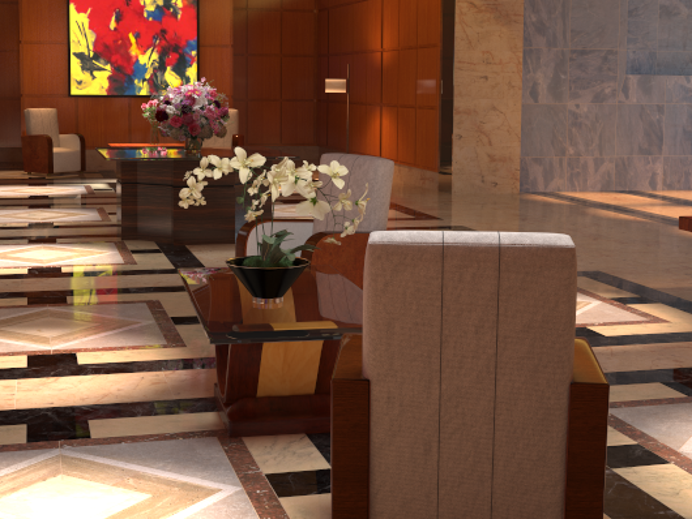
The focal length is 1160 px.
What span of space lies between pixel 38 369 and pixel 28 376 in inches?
5.0

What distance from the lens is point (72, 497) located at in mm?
3814

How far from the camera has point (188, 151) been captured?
10.2 meters

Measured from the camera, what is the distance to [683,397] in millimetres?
5096

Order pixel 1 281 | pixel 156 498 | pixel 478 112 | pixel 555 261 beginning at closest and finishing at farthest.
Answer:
pixel 555 261 → pixel 156 498 → pixel 1 281 → pixel 478 112

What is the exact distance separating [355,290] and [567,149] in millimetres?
10535

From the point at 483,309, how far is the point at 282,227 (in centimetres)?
349

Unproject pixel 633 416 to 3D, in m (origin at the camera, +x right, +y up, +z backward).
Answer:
(1.18, -0.64, -4.79)

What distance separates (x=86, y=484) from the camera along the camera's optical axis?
394cm

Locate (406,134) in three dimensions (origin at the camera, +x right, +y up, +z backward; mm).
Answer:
(839, 1726, -15916)

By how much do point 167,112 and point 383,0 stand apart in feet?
24.9

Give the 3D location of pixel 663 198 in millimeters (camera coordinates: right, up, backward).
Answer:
(3890, 746, -14119)

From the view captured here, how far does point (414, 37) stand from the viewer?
50.7 ft

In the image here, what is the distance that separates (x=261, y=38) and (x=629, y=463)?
1703 centimetres

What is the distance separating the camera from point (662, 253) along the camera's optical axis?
946cm

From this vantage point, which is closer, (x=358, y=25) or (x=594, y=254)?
(x=594, y=254)

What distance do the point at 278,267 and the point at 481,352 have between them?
1.51m

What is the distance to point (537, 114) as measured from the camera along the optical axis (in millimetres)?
14705

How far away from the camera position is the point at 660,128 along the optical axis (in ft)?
49.8

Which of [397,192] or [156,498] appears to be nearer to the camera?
[156,498]

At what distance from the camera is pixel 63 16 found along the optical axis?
17.4 metres

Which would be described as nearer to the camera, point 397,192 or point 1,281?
point 1,281

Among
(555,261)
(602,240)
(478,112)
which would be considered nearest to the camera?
(555,261)
